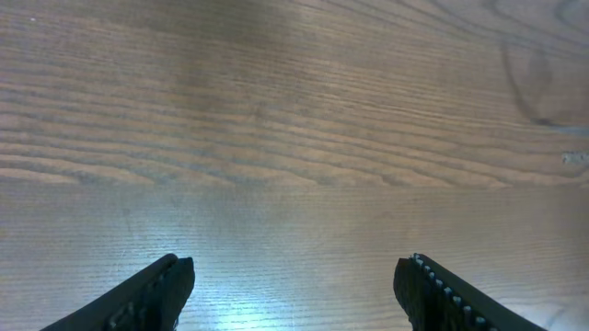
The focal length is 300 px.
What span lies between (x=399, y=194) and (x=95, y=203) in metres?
0.31

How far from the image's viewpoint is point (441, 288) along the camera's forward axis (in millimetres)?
75

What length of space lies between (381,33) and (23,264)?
41.3 cm

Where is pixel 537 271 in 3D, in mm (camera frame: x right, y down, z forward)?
(342, 151, 422)

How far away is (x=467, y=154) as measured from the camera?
1.260ft

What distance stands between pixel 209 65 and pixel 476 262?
1.321ft

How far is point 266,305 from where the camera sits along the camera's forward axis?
1.000 feet

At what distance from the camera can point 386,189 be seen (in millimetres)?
348

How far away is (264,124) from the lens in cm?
30.5

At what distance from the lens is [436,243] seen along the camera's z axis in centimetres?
36.9

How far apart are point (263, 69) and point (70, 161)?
193 millimetres

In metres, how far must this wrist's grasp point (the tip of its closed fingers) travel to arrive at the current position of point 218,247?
0.21

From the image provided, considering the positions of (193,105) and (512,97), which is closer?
(193,105)

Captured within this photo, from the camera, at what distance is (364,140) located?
33.9 centimetres

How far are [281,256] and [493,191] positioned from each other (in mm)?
299

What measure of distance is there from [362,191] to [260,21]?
211mm

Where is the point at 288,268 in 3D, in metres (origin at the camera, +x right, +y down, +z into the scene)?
(-0.009, 0.107, 0.312)

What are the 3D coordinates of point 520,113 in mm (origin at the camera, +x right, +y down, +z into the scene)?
(312, -73, 413)

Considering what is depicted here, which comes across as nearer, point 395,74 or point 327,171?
point 327,171

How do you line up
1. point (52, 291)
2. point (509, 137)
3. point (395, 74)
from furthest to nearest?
point (509, 137)
point (395, 74)
point (52, 291)

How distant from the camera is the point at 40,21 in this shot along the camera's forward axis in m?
0.25

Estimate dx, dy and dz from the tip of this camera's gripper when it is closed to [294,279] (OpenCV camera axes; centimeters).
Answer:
(-0.1, 8.5, 21.9)

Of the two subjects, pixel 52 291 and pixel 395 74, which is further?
pixel 395 74

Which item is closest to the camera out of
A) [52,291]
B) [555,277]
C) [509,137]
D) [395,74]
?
[52,291]

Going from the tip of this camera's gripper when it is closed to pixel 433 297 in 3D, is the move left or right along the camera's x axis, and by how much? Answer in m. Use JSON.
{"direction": "right", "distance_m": 0.037}

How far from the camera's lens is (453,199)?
0.38 meters

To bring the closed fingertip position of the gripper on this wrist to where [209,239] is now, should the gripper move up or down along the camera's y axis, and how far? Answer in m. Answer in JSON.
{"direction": "down", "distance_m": 0.037}
